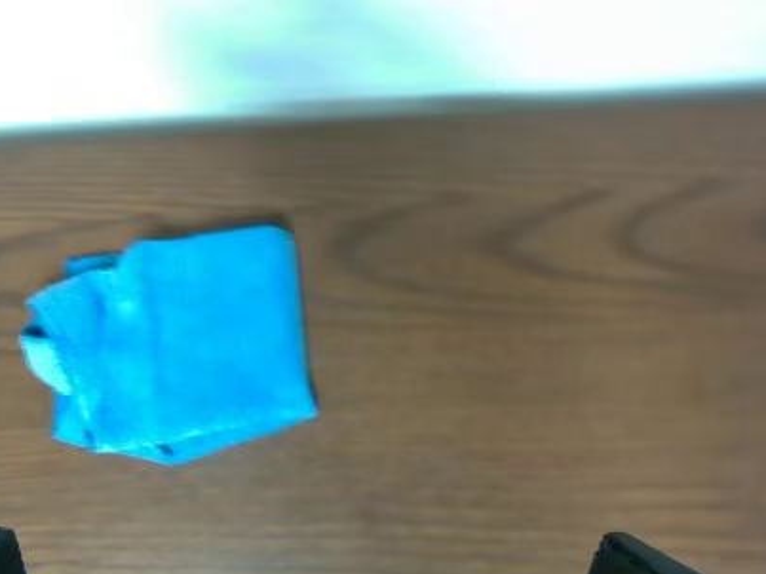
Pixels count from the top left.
(1) Does the cloth surpass 0.08 m in width?
Solution: yes
(2) From this vantage point, how far off is the cloth?
Solution: 0.388 m
